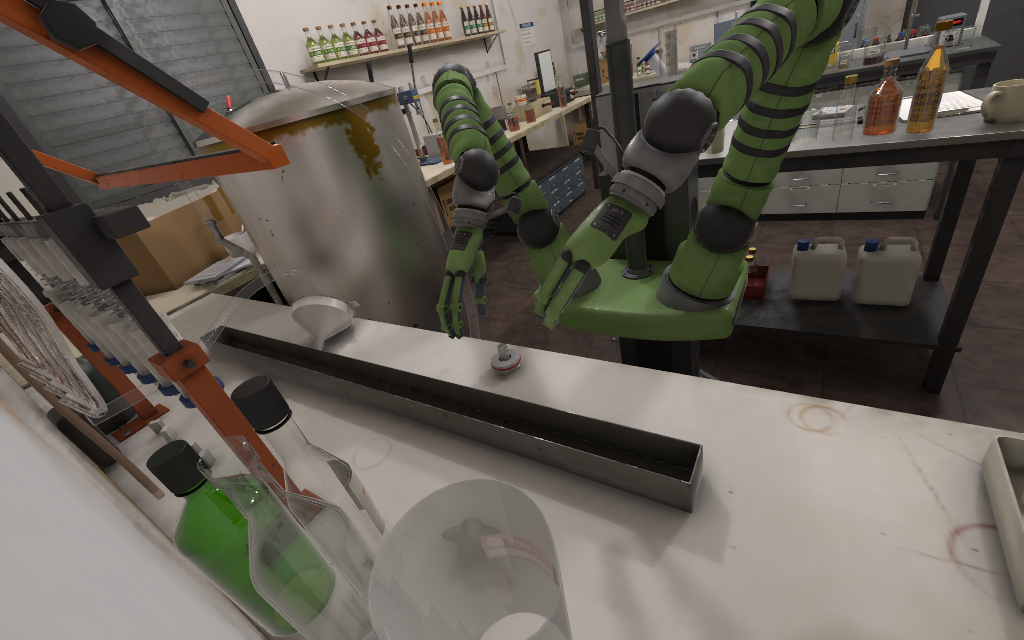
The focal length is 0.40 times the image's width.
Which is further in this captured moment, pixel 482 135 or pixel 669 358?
pixel 669 358

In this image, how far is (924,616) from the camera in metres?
0.37

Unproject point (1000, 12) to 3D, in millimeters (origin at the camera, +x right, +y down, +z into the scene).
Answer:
(4009, -2524, 3526)

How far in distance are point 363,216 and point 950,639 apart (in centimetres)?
133.0

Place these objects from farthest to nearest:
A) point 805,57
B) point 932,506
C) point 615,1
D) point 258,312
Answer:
point 258,312 → point 615,1 → point 805,57 → point 932,506

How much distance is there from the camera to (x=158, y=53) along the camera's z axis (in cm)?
213.8

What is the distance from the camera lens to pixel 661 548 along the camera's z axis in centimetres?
46.8

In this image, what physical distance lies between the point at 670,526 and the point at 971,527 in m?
0.28

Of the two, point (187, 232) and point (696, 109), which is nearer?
point (696, 109)

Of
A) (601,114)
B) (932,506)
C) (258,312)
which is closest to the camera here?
(932,506)

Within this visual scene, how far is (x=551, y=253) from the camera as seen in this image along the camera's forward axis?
1.17 metres

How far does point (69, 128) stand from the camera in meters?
1.93

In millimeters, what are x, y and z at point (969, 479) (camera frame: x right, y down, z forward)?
(485, 169, 455)

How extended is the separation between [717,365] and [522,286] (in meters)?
1.48

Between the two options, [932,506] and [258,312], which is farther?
[258,312]

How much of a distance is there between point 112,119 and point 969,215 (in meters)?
4.62

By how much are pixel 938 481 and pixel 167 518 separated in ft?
3.39

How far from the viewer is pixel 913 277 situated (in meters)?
1.61

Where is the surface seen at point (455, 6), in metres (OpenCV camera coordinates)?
(-0.499, -2.766, 3.791)

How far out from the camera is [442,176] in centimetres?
262.0

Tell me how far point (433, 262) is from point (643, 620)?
123.6cm

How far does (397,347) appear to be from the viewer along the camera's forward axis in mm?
963

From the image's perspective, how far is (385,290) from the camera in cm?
136.8
